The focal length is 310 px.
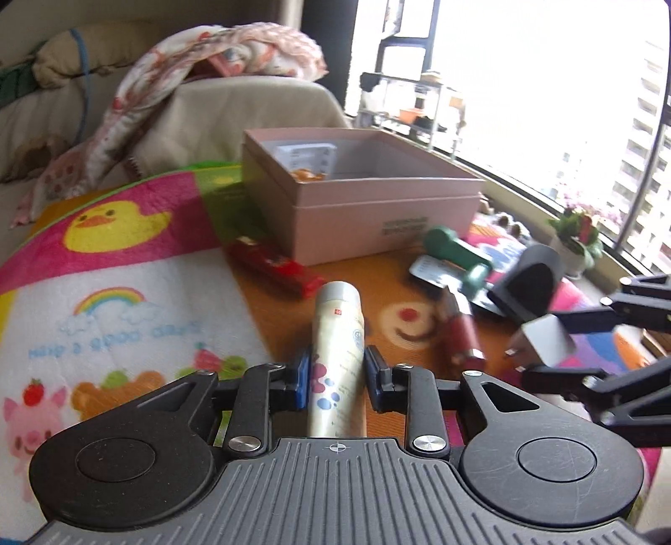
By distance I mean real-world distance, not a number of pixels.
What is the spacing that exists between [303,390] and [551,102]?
2523 mm

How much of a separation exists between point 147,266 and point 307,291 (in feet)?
0.429

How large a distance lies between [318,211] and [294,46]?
42.4 centimetres

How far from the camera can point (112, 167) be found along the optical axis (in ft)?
1.240

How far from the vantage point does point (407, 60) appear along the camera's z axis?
93.36 inches

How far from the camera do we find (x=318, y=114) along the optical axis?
45.5cm

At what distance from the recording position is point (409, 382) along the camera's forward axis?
89mm

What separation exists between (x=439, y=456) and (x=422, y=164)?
13.94 inches

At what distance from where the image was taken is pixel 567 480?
3.9 centimetres

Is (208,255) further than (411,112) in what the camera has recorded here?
No

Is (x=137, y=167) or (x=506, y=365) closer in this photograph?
(x=506, y=365)

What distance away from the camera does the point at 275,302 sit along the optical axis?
205 mm

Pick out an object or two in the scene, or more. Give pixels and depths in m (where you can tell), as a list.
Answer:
- orange toy (310, 174)
- cream lotion tube (338, 336): 0.134 m
- red bar (273, 266): 0.217 m
- potted plant (577, 239): 1.285 m
- open pink box (378, 197): 0.233 m
- colourful play mat (118, 268): 0.205 m

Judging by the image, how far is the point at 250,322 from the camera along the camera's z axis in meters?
0.189

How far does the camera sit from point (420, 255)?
0.275m

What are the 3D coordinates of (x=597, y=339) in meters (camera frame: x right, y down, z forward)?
(0.236, 0.057, 0.206)

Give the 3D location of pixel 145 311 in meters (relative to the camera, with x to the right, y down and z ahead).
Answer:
(-0.125, 0.022, 0.178)

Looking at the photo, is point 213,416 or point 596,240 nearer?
point 213,416
